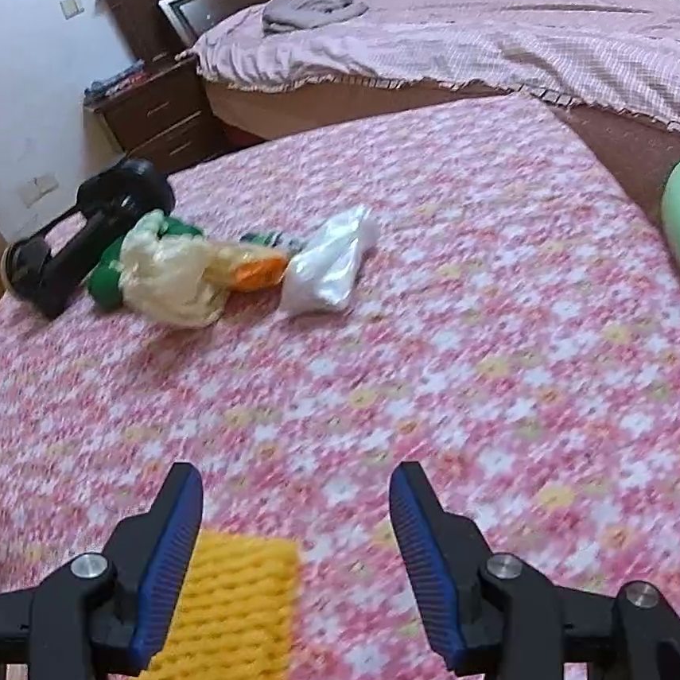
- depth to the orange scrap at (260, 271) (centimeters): 26.5
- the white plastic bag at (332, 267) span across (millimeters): 33
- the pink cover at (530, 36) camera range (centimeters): 66.2
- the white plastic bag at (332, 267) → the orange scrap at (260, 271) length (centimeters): 4.0
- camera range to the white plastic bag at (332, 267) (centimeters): 25.2
